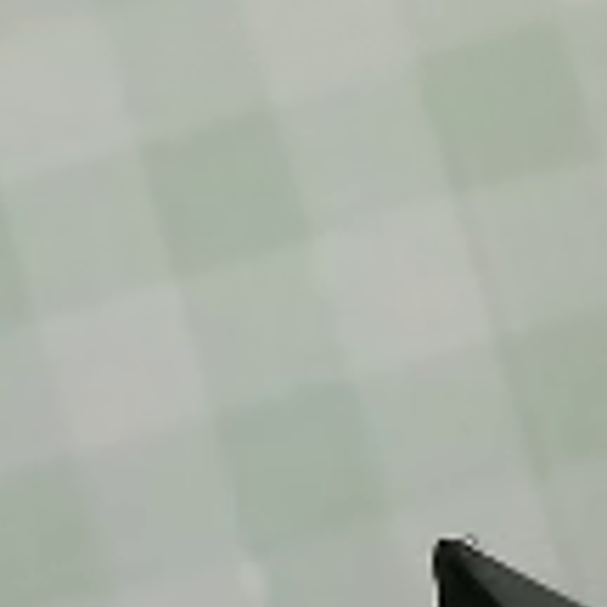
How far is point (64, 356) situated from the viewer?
36.5 cm

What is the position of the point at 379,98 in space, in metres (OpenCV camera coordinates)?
(0.020, -0.055, 0.368)

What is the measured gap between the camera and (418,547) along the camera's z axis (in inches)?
14.25

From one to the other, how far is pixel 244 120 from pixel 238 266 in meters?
0.040

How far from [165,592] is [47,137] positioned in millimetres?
128

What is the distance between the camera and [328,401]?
0.364 meters

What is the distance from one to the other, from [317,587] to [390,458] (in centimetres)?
4.0

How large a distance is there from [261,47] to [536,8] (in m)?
0.074

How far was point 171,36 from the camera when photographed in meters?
0.369

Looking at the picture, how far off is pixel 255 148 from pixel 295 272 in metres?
0.035

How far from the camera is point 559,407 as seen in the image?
14.32 inches

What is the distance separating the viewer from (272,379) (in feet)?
1.196

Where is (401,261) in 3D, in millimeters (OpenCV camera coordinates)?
(26, -11, 366)

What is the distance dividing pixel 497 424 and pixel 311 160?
8.6cm

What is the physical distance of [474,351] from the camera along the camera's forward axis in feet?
1.196

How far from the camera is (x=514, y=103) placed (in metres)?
0.368

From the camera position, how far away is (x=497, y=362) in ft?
1.195

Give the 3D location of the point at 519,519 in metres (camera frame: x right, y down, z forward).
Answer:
(0.057, 0.058, 0.362)
